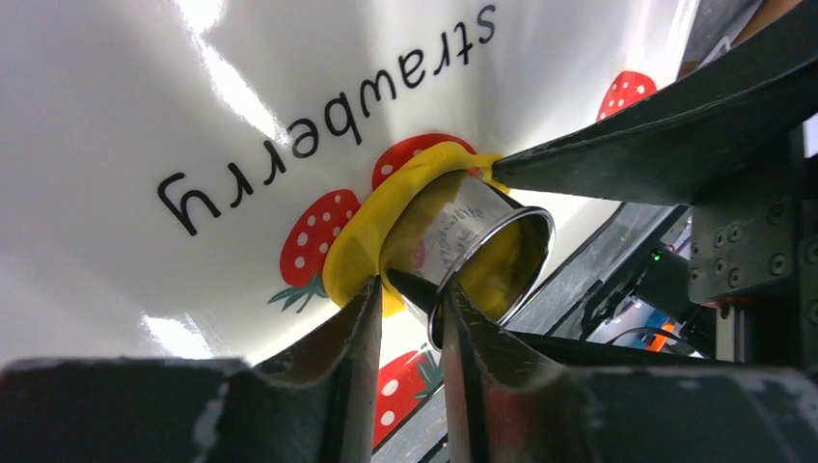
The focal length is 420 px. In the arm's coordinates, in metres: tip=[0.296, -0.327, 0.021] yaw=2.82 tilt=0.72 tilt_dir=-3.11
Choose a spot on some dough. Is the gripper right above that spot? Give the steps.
Dough: pixel (359, 243)
Going straight down, the gripper lands at: (388, 266)
Offset right in the image ≈ -0.013 m
Offset up in the image ≈ 0.021 m
Image right, in the arm's axes = (cos(yaw), sin(yaw)) = (cos(2.82), sin(2.82)) = (-0.949, 0.316)
Image up, in the arm's axes = (-sin(yaw), cos(yaw)) = (-0.316, -0.949)
Move = offset right × image right + offset up × image up = -0.013 × (-0.949, 0.316) + 0.021 × (-0.316, -0.949) = (0.006, -0.024) m
Goal = tip + move = (0.296, -0.327) + (0.006, -0.024) = (0.302, -0.351) m
Length of the move = √(0.006² + (-0.024)²) = 0.025 m
Lined up (within 0.02 m)? 0.025 ≥ 0.02, so no
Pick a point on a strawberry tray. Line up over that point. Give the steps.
Strawberry tray: pixel (145, 96)
Going straight down, the gripper lands at: (388, 266)
Offset right in the image ≈ -0.057 m
Offset up in the image ≈ 0.078 m
Image right, in the arm's axes = (cos(yaw), sin(yaw)) = (cos(2.82), sin(2.82)) = (-0.949, 0.316)
Image up, in the arm's axes = (-sin(yaw), cos(yaw)) = (-0.316, -0.949)
Move = offset right × image right + offset up × image up = -0.057 × (-0.949, 0.316) + 0.078 × (-0.316, -0.949) = (0.029, -0.092) m
Goal = tip + move = (0.296, -0.327) + (0.029, -0.092) = (0.325, -0.419) m
Length of the move = √(0.029² + (-0.092)²) = 0.096 m
Lined up already (within 0.02 m)? 0.096 ≥ 0.02, so no
